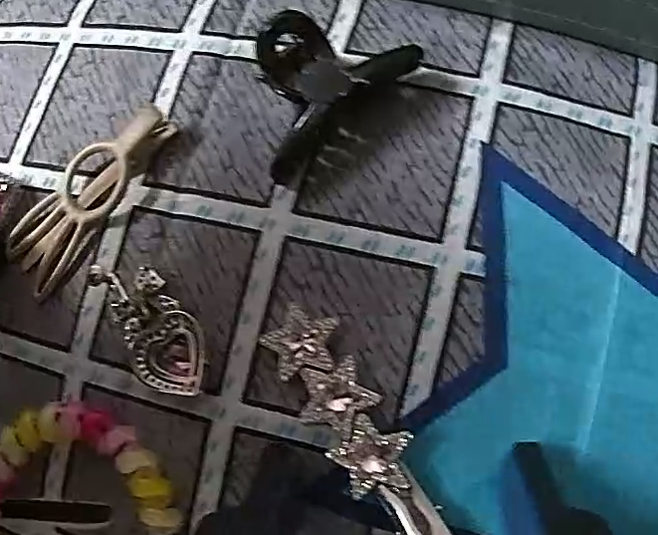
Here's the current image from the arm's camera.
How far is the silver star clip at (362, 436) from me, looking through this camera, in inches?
Roughly 4.4 in from the viewpoint.
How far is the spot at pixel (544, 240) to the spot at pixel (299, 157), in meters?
0.051 m or so.
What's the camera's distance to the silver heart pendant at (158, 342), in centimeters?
The silver heart pendant at (158, 342) sits about 11.9 cm away.
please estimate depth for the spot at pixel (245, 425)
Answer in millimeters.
Close to 114 mm.
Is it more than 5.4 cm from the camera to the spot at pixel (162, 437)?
yes
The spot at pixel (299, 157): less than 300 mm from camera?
yes
